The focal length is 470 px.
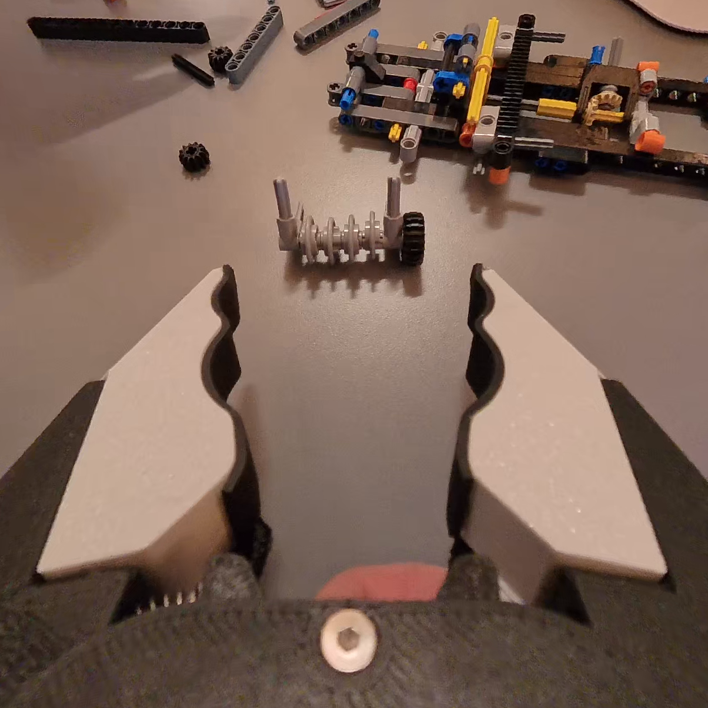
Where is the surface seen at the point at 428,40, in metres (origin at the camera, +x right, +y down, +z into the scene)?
(0.040, -0.168, 0.238)

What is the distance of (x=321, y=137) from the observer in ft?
0.72

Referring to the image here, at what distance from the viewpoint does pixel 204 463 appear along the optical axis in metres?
0.07

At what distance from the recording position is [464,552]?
14.9 centimetres

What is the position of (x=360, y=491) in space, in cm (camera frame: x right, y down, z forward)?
(0.2, 4.4, 16.1)

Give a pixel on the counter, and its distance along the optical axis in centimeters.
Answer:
(34, 237), 20.5 centimeters

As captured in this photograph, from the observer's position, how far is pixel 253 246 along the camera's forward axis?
198 mm

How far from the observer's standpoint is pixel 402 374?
17.4 cm

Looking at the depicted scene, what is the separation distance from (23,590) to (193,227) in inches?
6.65

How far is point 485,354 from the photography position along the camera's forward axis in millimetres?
103

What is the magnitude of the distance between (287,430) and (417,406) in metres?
0.05

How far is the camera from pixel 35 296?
0.638ft

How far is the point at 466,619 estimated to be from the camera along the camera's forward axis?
0.05 metres

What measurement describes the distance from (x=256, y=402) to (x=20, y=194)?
0.16m
